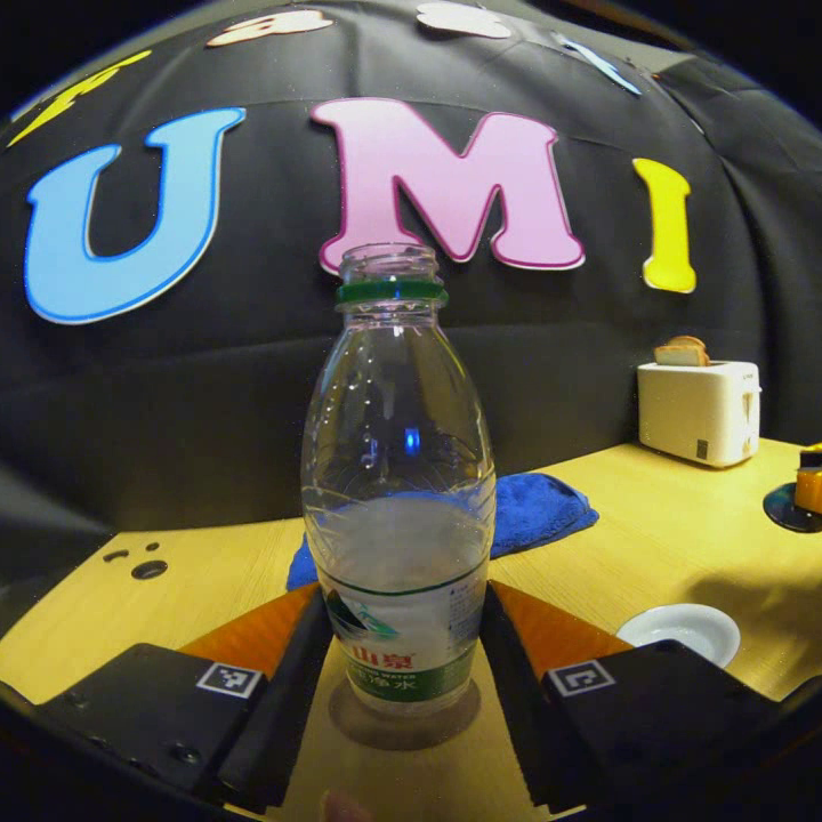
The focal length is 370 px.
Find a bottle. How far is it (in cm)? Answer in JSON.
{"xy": [397, 472], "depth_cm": 9.2}
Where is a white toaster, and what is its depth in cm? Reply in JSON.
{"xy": [696, 397], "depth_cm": 40.7}
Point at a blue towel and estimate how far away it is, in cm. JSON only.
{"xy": [545, 512], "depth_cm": 35.5}
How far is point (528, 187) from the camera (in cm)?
36.7
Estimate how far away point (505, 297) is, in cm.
41.5
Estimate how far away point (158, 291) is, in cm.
30.5
